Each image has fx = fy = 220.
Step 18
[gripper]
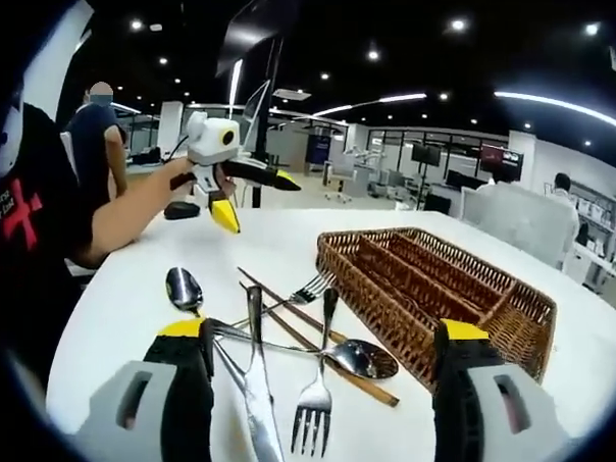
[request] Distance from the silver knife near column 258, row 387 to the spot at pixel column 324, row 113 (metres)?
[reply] Approx. 5.911 m
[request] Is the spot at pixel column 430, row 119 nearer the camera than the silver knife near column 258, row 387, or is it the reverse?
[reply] The silver knife near column 258, row 387
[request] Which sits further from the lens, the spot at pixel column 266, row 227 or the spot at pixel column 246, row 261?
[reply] The spot at pixel column 266, row 227
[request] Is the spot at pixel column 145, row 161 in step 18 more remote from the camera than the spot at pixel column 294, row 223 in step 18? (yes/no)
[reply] Yes
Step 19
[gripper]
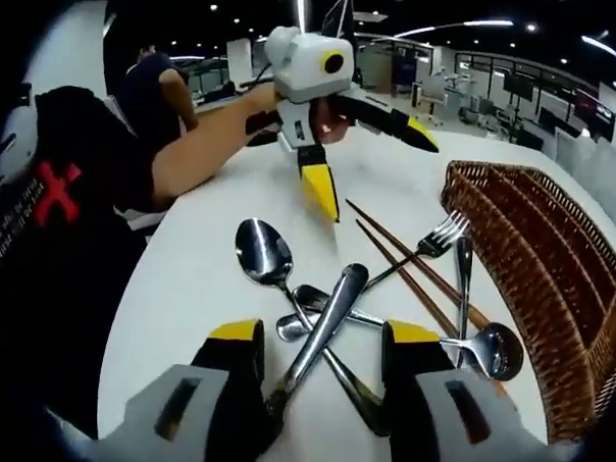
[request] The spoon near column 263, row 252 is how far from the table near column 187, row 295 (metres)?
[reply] Approx. 0.083 m
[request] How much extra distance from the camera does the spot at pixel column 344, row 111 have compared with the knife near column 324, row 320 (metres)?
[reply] Approx. 0.077 m
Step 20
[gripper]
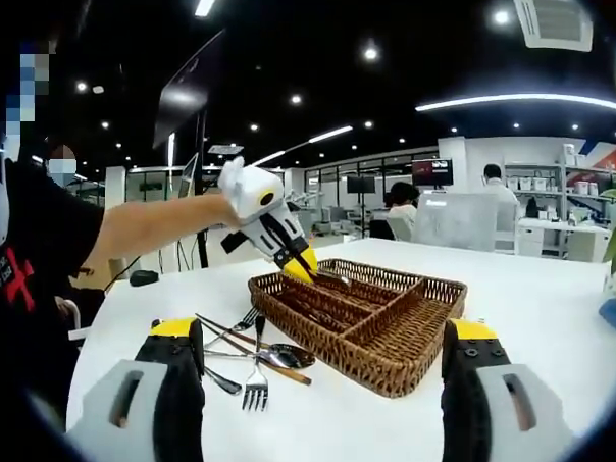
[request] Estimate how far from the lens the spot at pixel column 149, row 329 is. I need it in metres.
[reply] Approx. 0.278 m
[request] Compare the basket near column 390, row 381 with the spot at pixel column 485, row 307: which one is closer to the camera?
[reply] The basket near column 390, row 381
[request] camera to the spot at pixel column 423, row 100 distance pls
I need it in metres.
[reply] Approx. 2.862 m
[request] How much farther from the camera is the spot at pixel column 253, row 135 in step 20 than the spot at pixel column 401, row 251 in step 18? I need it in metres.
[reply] 4.324 m
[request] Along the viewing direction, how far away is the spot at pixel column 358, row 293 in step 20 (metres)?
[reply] Approx. 0.406 m
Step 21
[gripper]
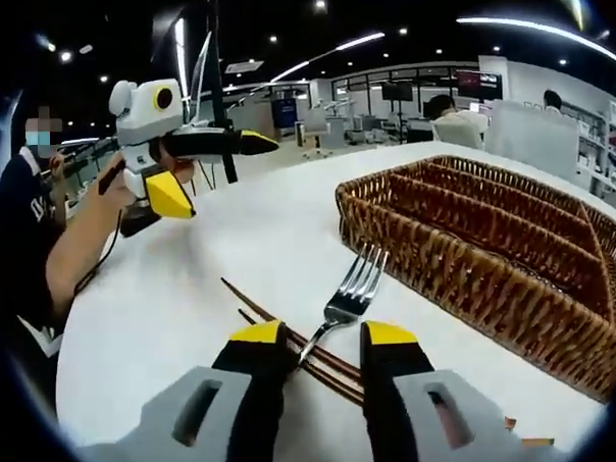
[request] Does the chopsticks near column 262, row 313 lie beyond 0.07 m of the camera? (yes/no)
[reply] Yes
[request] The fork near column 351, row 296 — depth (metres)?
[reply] Approx. 0.145 m
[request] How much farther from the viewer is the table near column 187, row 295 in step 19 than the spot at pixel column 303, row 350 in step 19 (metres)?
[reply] Approx. 0.043 m
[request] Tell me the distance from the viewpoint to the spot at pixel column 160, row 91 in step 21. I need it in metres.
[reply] Approx. 0.127 m
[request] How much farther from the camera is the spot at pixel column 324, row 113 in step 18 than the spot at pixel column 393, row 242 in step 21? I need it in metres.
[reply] 4.943 m
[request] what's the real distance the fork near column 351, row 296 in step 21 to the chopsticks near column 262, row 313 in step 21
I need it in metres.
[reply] Approx. 0.064 m
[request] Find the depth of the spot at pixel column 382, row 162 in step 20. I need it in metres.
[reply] Approx. 5.303 m
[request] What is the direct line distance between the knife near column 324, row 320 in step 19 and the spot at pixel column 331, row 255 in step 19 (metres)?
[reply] Approx. 0.071 m
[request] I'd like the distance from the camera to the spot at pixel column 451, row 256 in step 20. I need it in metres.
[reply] Approx. 0.663 m
